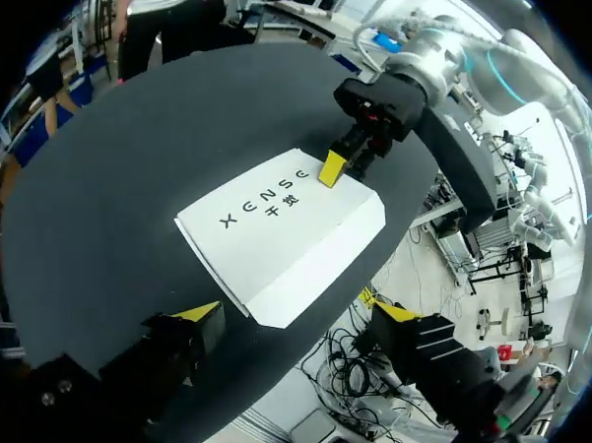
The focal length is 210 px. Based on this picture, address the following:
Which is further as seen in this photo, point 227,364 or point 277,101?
point 277,101

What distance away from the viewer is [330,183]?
9.13 inches

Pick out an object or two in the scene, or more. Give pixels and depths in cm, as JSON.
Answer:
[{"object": "box", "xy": [289, 228], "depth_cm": 19.4}]

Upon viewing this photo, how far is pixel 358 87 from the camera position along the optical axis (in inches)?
7.82

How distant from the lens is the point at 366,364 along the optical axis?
33.48 inches

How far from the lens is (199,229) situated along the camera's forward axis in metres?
0.195

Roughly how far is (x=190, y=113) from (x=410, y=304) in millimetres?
1543

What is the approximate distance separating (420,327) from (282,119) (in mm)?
399

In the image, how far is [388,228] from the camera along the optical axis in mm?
362

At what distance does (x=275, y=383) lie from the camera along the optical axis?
21.1 centimetres

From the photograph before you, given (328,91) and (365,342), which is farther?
(365,342)

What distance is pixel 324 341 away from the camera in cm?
87.1

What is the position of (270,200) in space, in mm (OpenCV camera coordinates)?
(-27, -23, 221)

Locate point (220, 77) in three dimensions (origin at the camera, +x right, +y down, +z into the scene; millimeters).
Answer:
(-175, -339, 373)

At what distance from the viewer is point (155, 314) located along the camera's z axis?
0.647 feet

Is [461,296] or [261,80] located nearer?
[261,80]

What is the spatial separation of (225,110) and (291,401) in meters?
1.135

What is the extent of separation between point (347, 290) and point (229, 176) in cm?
24.6
